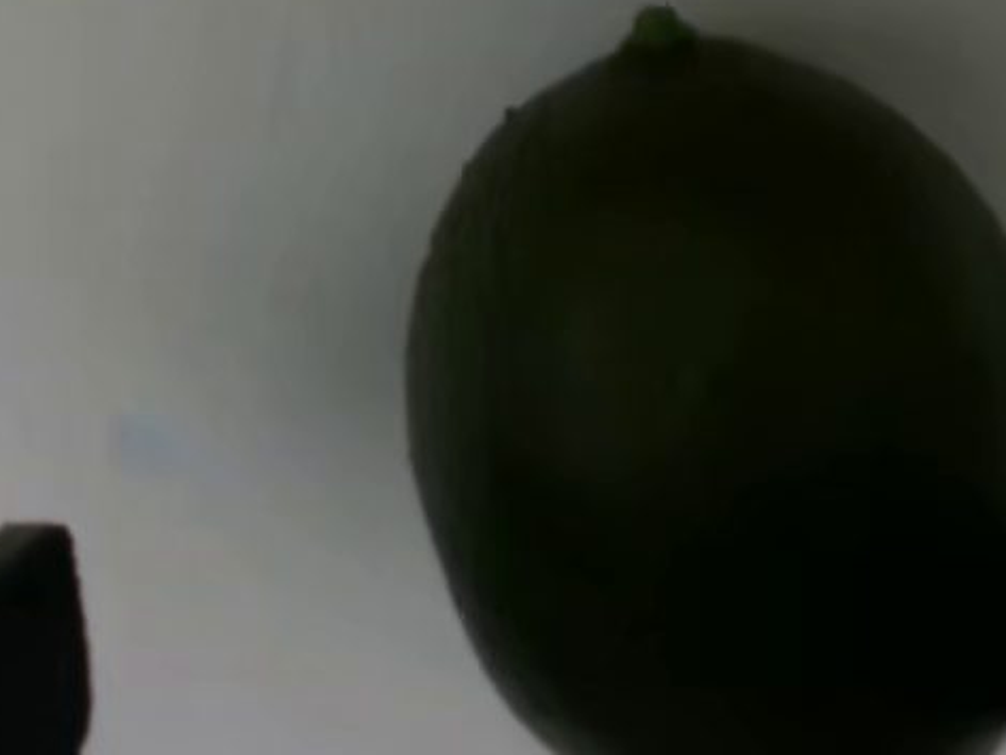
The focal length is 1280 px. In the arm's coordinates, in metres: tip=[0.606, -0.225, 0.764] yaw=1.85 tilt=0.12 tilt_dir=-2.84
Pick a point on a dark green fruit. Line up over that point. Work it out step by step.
Dark green fruit: at (743, 396)
Spot straight below the gripper: (557, 353)
Offset right in the picture ≈ 0.012 m
Offset up in the picture ≈ 0.025 m (as if seen from straight overhead; perspective puts the point's pixel below the landing spot)
Picture right, in the arm's axes = (cos(yaw), sin(yaw)) = (cos(1.85), sin(1.85)) = (-0.276, 0.961)
Picture up, in the arm's axes = (-sin(yaw), cos(yaw)) = (-0.961, -0.276)
Move = offset right * picture right + offset up * picture up = 0.012 * (-0.276, 0.961) + 0.025 * (-0.961, -0.276) = (-0.027, 0.005) m
Goal = tip + move = (0.606, -0.225) + (-0.027, 0.005) = (0.579, -0.220) m
Length of the move = sqrt((-0.027)^2 + 0.005^2) = 0.027 m
Already lined up (within 0.02 m)? 0.027 >= 0.02, so no
